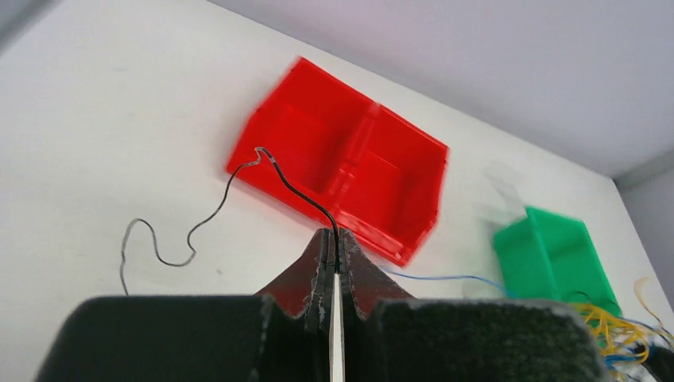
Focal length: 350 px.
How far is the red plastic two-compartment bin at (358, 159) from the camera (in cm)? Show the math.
True span ≈ 23.5 cm
Edge pixels: (257, 110), (437, 209)
Span in the image = √((437 − 257)² + (209 − 110)²) = 205 px
Depth = focal length × true span / span in the image = 350 × 23.5 / 205 = 40.1 cm
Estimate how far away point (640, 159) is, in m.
0.772
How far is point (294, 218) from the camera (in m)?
0.416
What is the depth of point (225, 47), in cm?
52.0
